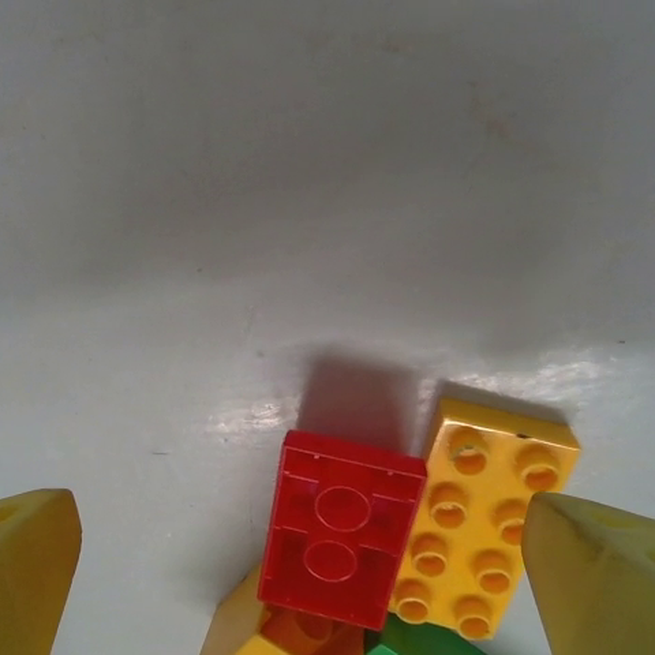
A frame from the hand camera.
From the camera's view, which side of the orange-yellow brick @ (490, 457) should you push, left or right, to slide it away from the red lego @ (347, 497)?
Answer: left
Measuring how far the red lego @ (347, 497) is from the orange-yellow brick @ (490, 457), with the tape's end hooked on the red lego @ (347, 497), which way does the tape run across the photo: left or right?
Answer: right
